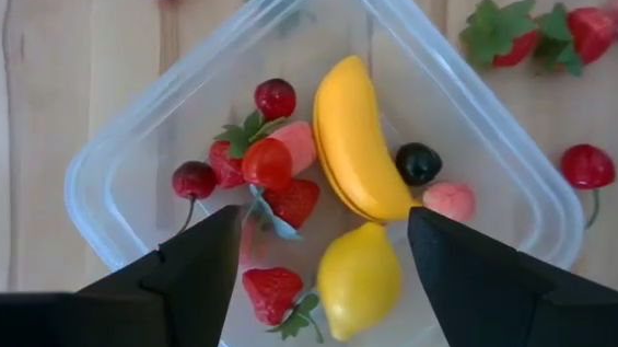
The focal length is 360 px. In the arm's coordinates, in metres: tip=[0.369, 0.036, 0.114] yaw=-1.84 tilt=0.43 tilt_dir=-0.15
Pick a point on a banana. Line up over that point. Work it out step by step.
Banana: at (351, 141)
Where the gripper would land: (320, 204)
Error right in the image ≈ 0.015 m
Error up in the image ≈ 0.034 m
Image right, in the arm's axes = (cos(yaw), sin(yaw)) = (cos(-1.84), sin(-1.84)) = (-0.266, -0.964)
Image up, in the arm's axes = (-sin(yaw), cos(yaw)) = (0.964, -0.266)
Move = error right × image right + error up × image up = 0.015 × (-0.266, -0.964) + 0.034 × (0.964, -0.266) = (0.029, -0.024) m
Goal = tip + move = (0.369, 0.036) + (0.029, -0.024) = (0.398, 0.012) m
Distance to move = √(0.029² + (-0.024)²) = 0.038 m
Lined up before the move (within 0.02 m)? 0.038 ≥ 0.02, so no
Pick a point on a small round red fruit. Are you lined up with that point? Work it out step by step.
Small round red fruit: at (266, 163)
Where the gripper would land: (320, 204)
Error right in the image ≈ -0.028 m
Error up in the image ≈ 0.022 m
Image right, in the arm's axes = (cos(yaw), sin(yaw)) = (cos(-1.84), sin(-1.84)) = (-0.266, -0.964)
Image up, in the arm's axes = (-sin(yaw), cos(yaw)) = (0.964, -0.266)
Move = error right × image right + error up × image up = -0.028 × (-0.266, -0.964) + 0.022 × (0.964, -0.266) = (0.029, 0.021) m
Goal = tip + move = (0.369, 0.036) + (0.029, 0.021) = (0.398, 0.057) m
Distance to move = √(0.029² + 0.021²) = 0.036 m
Lined up (within 0.02 m)? 0.036 ≥ 0.02, so no
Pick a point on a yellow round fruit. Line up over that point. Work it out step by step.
Yellow round fruit: at (359, 279)
Where the gripper would land: (320, 204)
Error right in the image ≈ 0.018 m
Error up in the image ≈ -0.035 m
Image right, in the arm's axes = (cos(yaw), sin(yaw)) = (cos(-1.84), sin(-1.84)) = (-0.266, -0.964)
Image up, in the arm's axes = (-sin(yaw), cos(yaw)) = (0.964, -0.266)
Move = error right × image right + error up × image up = 0.018 × (-0.266, -0.964) + (-0.035) × (0.964, -0.266) = (-0.039, -0.008) m
Goal = tip + move = (0.369, 0.036) + (-0.039, -0.008) = (0.330, 0.028) m
Distance to move = √((-0.039)² + (-0.008)²) = 0.040 m
Lined up before the move (within 0.02 m)? 0.040 ≥ 0.02, so no
